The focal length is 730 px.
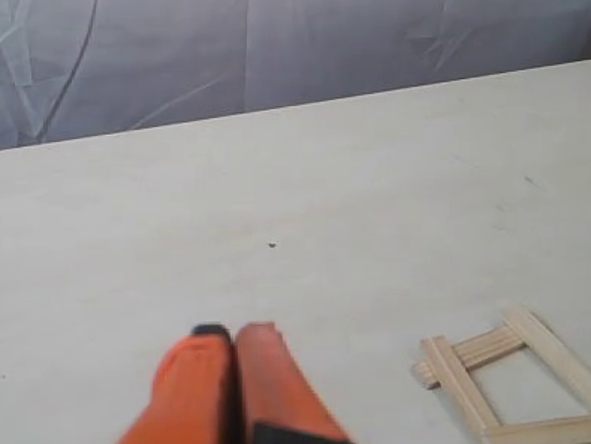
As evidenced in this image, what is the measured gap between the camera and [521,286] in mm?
584

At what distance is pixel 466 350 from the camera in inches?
20.39

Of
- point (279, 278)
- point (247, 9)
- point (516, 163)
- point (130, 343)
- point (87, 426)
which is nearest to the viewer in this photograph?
point (87, 426)

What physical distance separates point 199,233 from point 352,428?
0.669 ft

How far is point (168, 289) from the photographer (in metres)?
0.539

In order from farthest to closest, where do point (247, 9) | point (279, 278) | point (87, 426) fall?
1. point (247, 9)
2. point (279, 278)
3. point (87, 426)

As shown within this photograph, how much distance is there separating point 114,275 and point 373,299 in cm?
19.3

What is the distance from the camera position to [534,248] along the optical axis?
62.1cm

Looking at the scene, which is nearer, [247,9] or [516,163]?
[516,163]

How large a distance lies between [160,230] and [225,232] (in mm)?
52

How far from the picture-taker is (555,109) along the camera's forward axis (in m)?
0.811

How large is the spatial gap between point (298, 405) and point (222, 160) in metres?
0.591

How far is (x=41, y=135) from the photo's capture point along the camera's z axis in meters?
0.810

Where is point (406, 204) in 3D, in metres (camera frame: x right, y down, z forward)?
(0.096, -0.016, 0.652)

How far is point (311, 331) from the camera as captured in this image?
1.719 feet

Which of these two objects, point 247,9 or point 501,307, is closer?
point 501,307

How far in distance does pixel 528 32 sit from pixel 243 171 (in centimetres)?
50.6

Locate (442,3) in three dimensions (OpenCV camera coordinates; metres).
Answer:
(0.175, -0.263, 0.896)

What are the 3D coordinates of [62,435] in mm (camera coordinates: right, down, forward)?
(-139, 127, 437)

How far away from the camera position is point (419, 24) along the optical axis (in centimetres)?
90.5

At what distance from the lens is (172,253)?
22.47 inches

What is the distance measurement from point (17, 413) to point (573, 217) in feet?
1.559

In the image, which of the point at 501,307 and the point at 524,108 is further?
the point at 524,108
